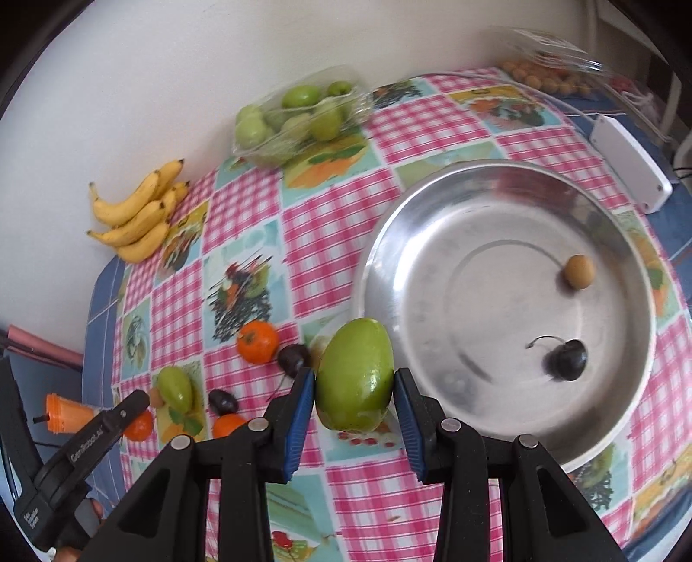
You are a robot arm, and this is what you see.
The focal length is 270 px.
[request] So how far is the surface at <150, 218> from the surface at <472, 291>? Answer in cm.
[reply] about 44.5 cm
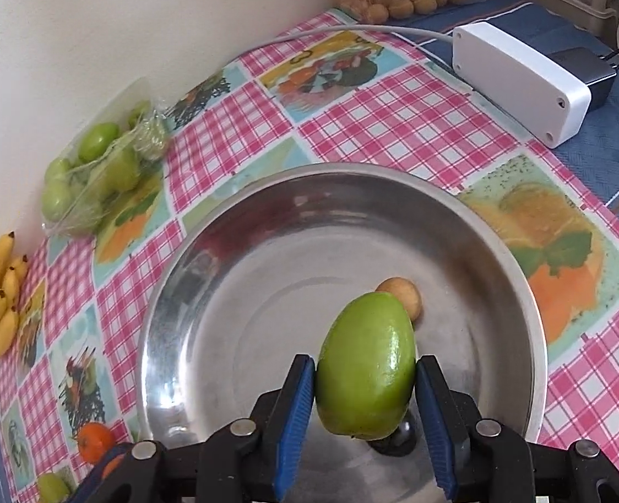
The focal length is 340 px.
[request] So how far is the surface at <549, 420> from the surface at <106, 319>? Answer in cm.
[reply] about 34.8 cm
